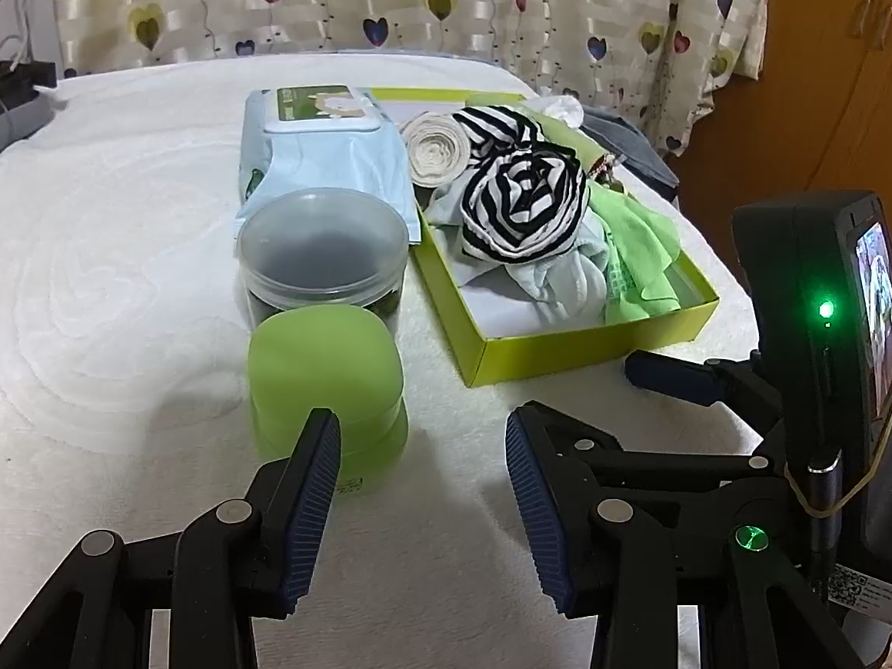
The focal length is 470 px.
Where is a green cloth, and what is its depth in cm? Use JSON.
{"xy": [640, 253], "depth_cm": 24.7}
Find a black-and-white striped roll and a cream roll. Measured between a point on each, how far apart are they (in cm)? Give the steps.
Black-and-white striped roll: at (524, 191), depth ≈ 21.9 cm
Cream roll: at (433, 152), depth ≈ 25.7 cm
Difference in the image plane ≈ 5.2 cm
Depth difference = 25.7 − 21.9 = 3.8 cm
Straight-line distance = √(difference in the image plane² + depth difference²) = √(5.2² + 3.8²) = 6.4 cm
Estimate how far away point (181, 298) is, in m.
0.229
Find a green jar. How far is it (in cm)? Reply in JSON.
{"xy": [324, 384], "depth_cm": 13.6}
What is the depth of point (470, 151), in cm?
25.4
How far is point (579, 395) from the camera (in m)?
0.216
